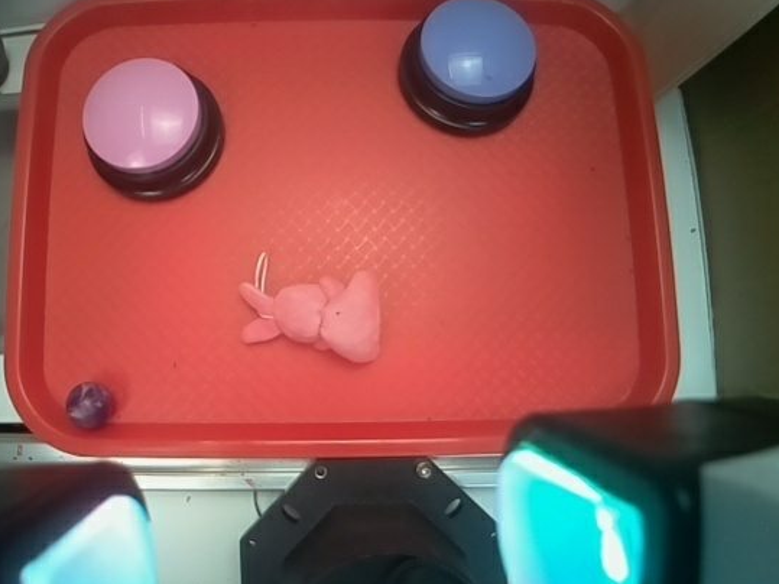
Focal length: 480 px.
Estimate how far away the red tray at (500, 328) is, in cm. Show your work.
Physical span: about 40.5 cm
Edge pixels: (12, 220), (666, 220)
Span in the image = 666 - 12 = 654 px
Distance from the camera = focal length * physical span / span in the image = 480 * 40.5 / 654 = 29.7 cm
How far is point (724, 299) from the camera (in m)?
0.29
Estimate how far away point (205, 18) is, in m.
0.31
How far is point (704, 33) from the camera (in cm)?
25.7
